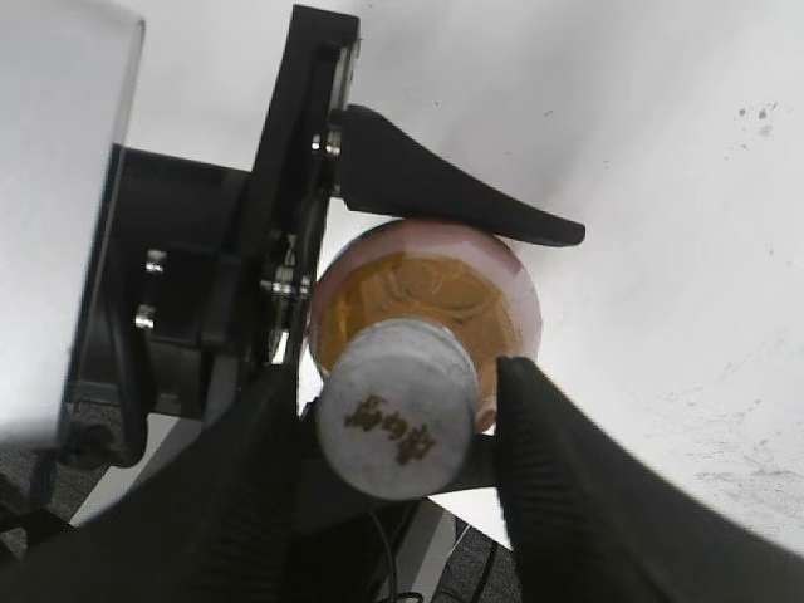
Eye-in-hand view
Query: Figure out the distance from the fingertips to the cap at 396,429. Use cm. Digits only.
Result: 1.6
